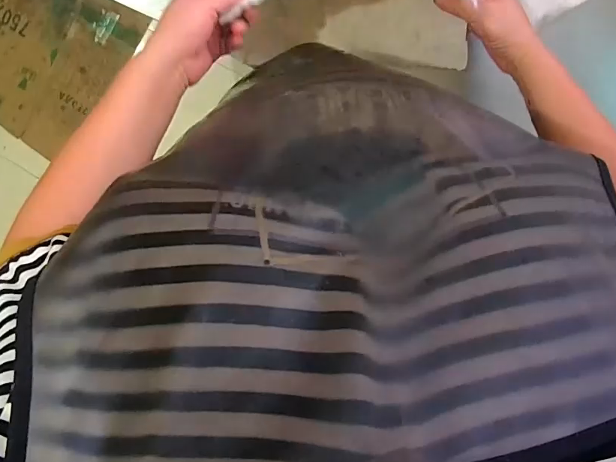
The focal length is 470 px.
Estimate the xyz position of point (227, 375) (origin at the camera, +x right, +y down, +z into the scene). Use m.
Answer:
(-0.027, 0.050, 0.154)

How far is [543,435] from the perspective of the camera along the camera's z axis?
126 mm

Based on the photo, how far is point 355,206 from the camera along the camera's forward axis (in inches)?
8.05

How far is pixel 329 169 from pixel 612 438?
172 mm

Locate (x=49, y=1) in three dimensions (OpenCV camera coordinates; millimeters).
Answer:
(-792, -671, 1117)

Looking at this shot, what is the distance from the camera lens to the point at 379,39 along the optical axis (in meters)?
0.48

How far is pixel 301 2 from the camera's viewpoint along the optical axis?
47.4 centimetres

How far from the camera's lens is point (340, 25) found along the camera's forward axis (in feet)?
1.57

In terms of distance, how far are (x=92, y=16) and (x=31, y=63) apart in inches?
10.49

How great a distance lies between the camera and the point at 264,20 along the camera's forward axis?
487mm

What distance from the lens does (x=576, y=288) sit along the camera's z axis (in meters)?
0.16

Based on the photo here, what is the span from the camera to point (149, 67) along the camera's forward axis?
13.66 inches

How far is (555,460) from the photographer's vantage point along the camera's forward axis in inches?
4.77

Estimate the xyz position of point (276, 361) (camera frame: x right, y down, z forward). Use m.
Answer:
(-0.011, 0.045, 0.157)

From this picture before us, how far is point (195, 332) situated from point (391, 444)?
0.08m
